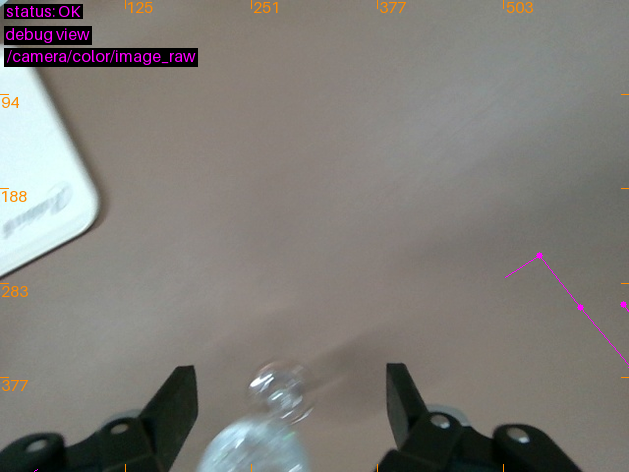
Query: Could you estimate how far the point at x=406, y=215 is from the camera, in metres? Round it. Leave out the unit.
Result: 0.40
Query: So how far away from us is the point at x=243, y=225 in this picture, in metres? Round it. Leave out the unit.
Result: 0.41
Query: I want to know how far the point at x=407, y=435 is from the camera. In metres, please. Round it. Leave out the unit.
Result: 0.12
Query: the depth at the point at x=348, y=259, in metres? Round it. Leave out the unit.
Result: 0.40
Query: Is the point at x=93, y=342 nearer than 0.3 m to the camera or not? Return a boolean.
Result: false
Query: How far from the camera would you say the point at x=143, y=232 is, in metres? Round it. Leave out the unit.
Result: 0.41
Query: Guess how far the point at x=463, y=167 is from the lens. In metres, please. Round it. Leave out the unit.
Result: 0.39
